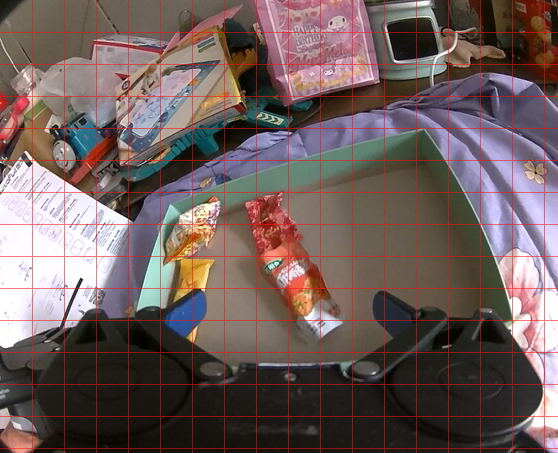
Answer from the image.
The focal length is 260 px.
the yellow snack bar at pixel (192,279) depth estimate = 316 millimeters
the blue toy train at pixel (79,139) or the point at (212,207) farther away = the blue toy train at pixel (79,139)
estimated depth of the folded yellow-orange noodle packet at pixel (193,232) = 308 millimeters
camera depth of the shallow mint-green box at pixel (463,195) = 198 millimeters
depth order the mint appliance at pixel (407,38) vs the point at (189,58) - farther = the point at (189,58)
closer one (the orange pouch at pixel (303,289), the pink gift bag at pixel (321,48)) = the orange pouch
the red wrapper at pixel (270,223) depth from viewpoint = 323 millimeters
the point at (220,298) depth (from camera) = 302 millimeters
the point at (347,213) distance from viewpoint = 304 millimeters
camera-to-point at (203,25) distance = 530 millimeters
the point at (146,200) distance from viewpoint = 552 millimeters
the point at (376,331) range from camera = 214 millimeters
